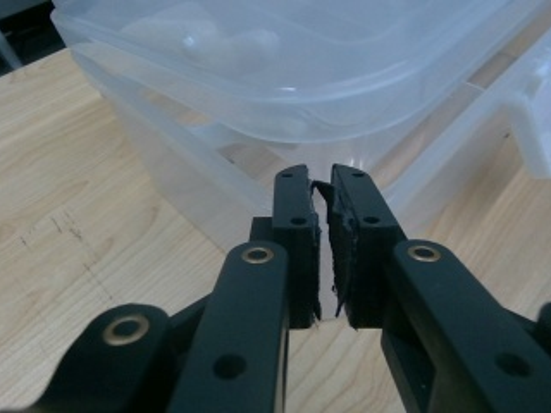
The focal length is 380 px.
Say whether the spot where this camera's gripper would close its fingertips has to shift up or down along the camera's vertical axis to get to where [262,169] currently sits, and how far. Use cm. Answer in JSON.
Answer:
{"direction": "up", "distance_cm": 2.9}

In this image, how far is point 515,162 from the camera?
0.254 metres

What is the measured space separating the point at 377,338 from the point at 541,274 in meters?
0.103

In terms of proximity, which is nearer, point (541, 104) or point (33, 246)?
point (541, 104)

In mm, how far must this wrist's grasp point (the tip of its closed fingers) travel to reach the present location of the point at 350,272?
28

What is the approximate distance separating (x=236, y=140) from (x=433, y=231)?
15.8 centimetres

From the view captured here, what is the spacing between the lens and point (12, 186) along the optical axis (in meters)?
0.276

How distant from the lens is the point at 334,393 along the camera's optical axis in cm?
17.7

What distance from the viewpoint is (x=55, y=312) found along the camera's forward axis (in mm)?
214

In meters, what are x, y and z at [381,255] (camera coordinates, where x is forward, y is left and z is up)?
(0.083, -0.024, -0.011)

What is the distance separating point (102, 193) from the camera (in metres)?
0.266

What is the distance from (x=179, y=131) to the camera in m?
0.170

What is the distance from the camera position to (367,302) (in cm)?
8.7

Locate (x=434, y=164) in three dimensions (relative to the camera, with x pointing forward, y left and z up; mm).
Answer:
(157, -69, 18)

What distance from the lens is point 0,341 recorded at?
0.677ft

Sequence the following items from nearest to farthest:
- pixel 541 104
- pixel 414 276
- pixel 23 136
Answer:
pixel 414 276 → pixel 541 104 → pixel 23 136

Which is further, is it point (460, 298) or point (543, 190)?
point (543, 190)

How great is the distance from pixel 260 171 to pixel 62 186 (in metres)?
0.141

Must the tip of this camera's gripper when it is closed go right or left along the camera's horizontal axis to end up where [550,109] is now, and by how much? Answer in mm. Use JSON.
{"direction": "right", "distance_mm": 129}

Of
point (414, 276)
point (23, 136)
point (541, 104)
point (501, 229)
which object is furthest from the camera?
point (23, 136)

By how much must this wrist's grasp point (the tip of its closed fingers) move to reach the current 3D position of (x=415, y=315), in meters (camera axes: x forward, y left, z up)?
(-0.046, -0.009, -0.017)

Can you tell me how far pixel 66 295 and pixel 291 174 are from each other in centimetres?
17.4

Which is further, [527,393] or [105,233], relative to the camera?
[105,233]

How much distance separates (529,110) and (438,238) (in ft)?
0.283

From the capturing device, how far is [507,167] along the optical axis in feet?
0.825

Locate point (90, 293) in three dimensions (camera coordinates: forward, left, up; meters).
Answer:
(0.219, 0.106, -0.050)

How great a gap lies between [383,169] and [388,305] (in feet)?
0.661
